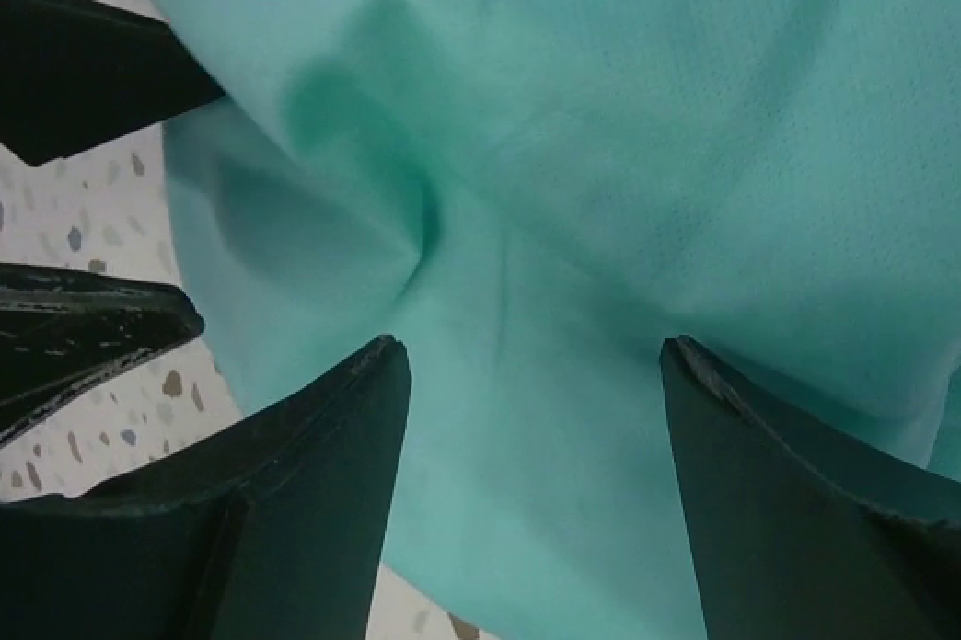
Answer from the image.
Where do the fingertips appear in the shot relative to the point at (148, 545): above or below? above
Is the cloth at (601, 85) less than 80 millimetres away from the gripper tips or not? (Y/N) Y
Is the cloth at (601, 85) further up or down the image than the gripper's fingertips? up
